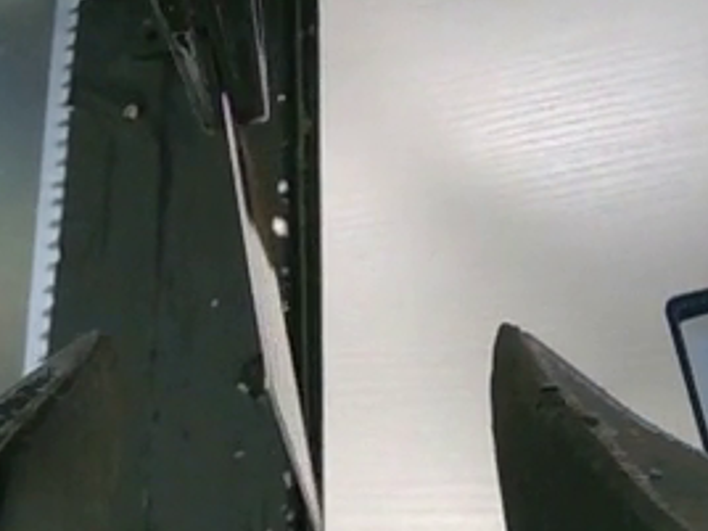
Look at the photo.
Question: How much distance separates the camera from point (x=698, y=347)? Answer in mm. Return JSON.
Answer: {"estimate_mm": 335}

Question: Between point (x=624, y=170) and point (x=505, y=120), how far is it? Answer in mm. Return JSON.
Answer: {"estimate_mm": 54}

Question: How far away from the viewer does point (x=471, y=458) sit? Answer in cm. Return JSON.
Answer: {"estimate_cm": 38.7}

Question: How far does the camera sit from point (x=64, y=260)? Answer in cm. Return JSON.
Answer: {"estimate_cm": 47.5}

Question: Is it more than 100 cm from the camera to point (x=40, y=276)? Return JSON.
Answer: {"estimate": false}

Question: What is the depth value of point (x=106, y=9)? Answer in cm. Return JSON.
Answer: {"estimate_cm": 51.4}

